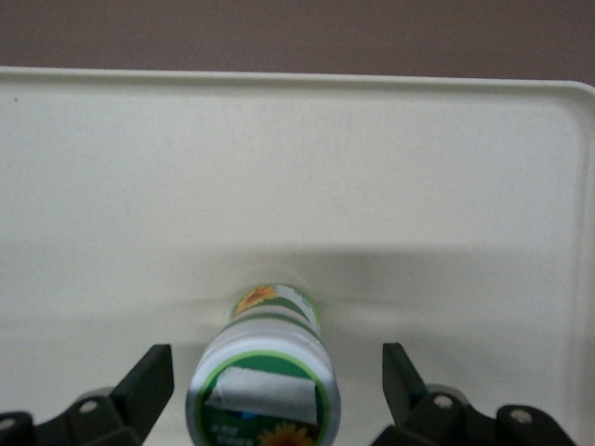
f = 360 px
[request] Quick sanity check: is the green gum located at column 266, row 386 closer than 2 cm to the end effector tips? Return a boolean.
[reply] false
